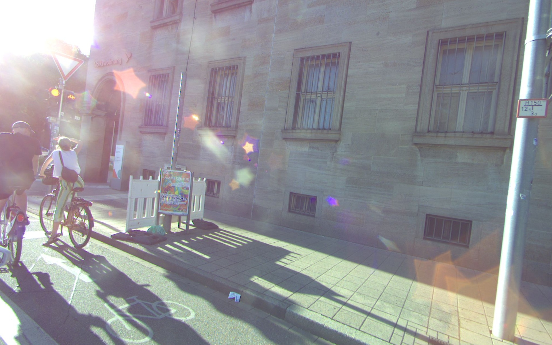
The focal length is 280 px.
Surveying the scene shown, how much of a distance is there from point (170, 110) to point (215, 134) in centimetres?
263

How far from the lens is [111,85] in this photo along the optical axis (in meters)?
13.5

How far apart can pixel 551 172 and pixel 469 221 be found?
60.4 inches

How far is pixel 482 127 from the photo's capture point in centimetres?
586

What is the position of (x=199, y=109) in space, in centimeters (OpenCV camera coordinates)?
(-268, -234, 975)

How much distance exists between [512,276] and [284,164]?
5.36m

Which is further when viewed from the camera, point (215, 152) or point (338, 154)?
point (215, 152)

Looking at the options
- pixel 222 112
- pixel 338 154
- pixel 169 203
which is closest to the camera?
pixel 169 203

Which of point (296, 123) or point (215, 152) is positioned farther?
point (215, 152)

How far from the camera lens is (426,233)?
6.18 meters

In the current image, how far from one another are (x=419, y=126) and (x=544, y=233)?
288cm

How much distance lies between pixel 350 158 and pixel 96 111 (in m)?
12.7

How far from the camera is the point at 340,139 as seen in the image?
7.07 meters

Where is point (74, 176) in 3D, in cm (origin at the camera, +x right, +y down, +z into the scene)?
(-335, -7, 468)

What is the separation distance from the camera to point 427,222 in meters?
6.15

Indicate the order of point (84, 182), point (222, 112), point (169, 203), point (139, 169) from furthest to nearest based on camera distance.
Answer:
point (139, 169), point (222, 112), point (169, 203), point (84, 182)

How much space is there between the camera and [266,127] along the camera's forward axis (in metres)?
8.31

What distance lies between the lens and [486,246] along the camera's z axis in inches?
217

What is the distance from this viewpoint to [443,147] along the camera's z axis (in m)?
5.90

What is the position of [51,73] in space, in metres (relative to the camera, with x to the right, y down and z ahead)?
(-27.83, -12.65, 34.90)

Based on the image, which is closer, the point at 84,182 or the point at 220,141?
the point at 84,182

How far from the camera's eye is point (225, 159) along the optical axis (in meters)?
9.03

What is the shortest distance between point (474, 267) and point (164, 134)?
1006 centimetres
